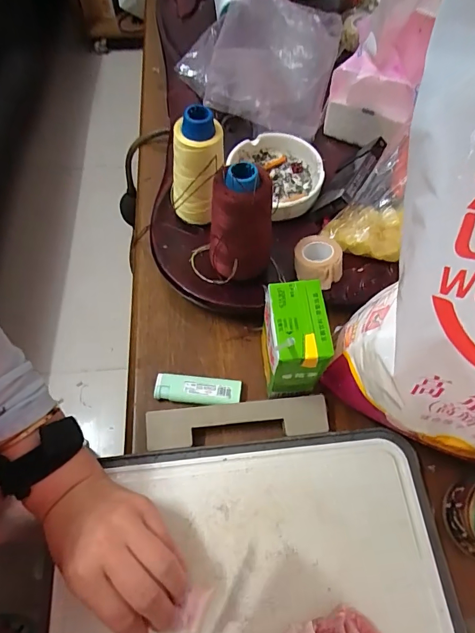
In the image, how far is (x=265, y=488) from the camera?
336 millimetres

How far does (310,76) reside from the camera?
1.703 ft

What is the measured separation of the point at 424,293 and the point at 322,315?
0.358 feet

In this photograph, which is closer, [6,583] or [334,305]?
[334,305]

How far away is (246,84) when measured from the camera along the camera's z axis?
0.47 m

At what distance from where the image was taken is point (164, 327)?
42.6 cm

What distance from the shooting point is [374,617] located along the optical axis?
0.29 metres

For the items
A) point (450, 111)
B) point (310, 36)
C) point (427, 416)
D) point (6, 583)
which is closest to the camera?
point (450, 111)

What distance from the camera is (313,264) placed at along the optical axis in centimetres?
37.8

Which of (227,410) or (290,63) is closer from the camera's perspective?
(227,410)

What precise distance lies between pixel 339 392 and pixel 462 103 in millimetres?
264

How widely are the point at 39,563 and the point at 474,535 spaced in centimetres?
57.5

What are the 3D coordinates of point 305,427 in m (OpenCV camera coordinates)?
(0.059, 0.097, 0.358)

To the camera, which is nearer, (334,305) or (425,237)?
(425,237)

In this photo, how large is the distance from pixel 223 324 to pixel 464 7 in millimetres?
310

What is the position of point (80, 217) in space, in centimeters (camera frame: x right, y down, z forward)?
(-46.2, -29.1, 123.9)

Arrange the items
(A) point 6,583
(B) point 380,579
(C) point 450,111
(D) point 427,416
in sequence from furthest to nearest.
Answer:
(A) point 6,583, (B) point 380,579, (D) point 427,416, (C) point 450,111

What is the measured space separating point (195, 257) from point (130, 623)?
0.30 m

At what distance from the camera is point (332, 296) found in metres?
0.39

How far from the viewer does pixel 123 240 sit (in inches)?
49.54

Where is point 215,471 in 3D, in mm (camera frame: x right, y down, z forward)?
(-18, 129, 343)

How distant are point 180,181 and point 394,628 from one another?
397 millimetres

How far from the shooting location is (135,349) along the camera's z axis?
410 mm
